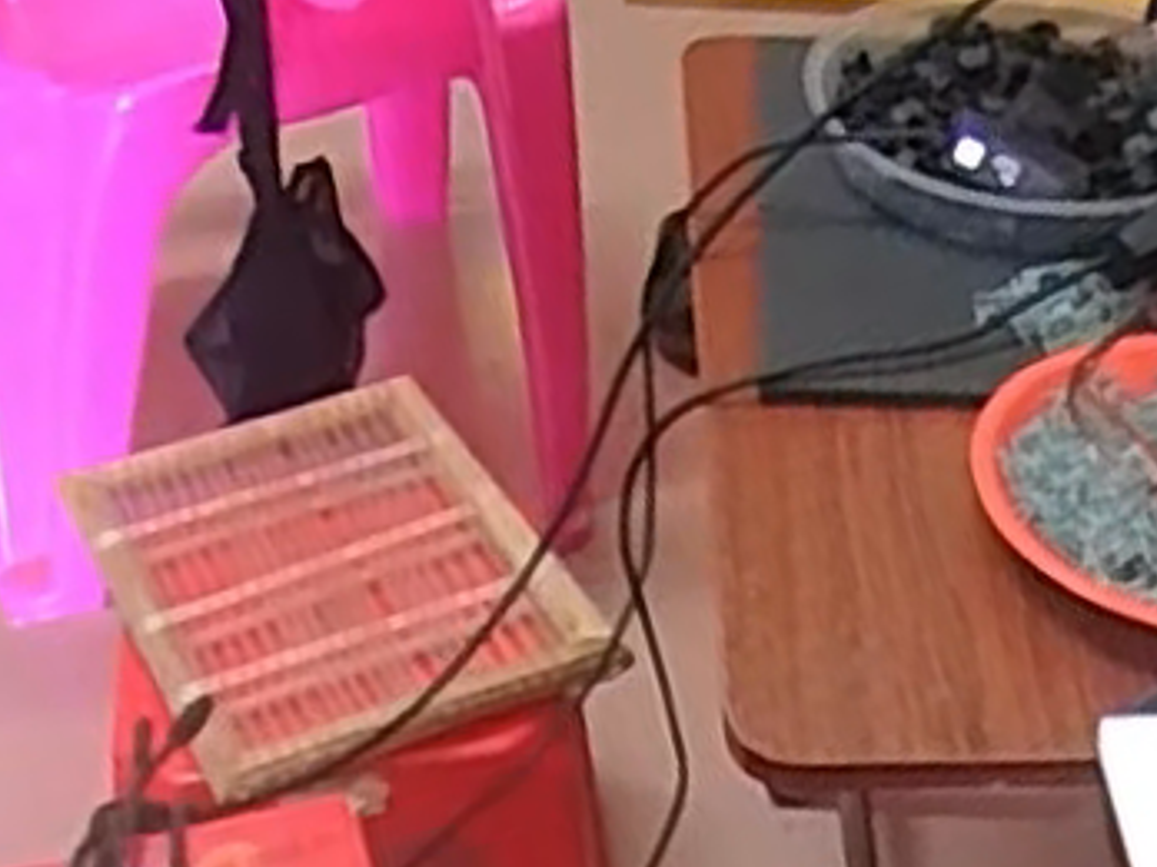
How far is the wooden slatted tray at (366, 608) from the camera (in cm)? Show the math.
Edge pixels: (131, 644), (522, 514)
Physical span ≈ 23.3 cm
Span in the image = sqrt((522 - 131)^2 + (644 - 514)^2) = 412 px
Focal length ≈ 2080 px
Depth = focal length * physical span / span in the image = 2080 * 23.3 / 412 = 117.6 cm
